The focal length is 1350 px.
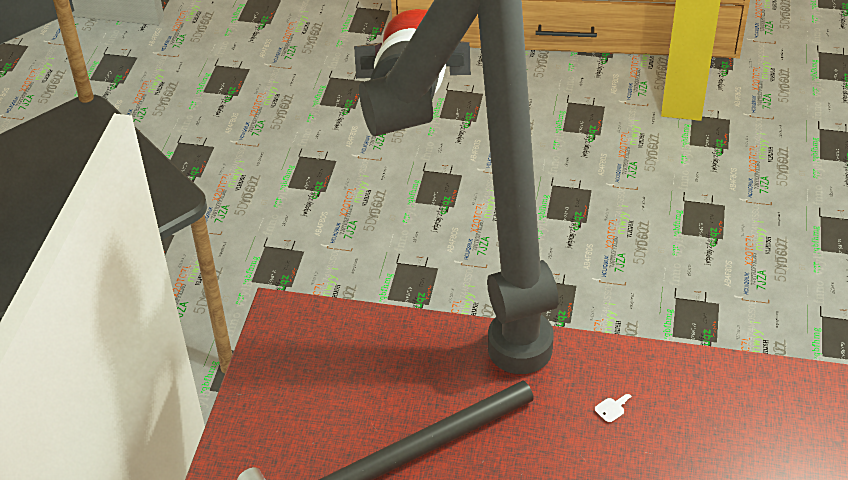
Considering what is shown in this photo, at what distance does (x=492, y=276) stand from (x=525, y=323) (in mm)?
66

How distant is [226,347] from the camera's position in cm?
263.2

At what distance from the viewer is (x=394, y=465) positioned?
1.393 m

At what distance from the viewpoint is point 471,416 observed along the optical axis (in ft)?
4.671

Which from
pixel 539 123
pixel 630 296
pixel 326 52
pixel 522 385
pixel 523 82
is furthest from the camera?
pixel 326 52

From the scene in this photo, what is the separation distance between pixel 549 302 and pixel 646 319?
1.369 m

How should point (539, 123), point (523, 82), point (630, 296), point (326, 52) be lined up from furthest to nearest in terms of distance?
point (326, 52) > point (539, 123) > point (630, 296) > point (523, 82)

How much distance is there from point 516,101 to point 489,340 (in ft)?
1.010

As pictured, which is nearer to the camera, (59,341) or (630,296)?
(59,341)

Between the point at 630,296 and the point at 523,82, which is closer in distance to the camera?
the point at 523,82

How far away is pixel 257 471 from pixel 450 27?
1.614 ft

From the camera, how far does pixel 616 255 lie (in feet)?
9.465

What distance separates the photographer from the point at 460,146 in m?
3.142

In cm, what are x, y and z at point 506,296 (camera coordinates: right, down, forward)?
(8.6, 5.9, 141.3)

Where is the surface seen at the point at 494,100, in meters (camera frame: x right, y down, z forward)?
(0.068, -0.135, 1.304)

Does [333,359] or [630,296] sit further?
[630,296]

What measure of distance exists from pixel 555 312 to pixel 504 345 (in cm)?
131.3

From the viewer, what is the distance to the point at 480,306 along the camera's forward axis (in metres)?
2.793

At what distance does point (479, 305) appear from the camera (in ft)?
9.170

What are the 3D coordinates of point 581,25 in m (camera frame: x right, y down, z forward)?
(0.386, -0.526, 3.306)

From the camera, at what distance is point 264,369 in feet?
4.943

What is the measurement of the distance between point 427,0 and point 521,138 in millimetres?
2034

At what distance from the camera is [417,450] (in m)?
1.401
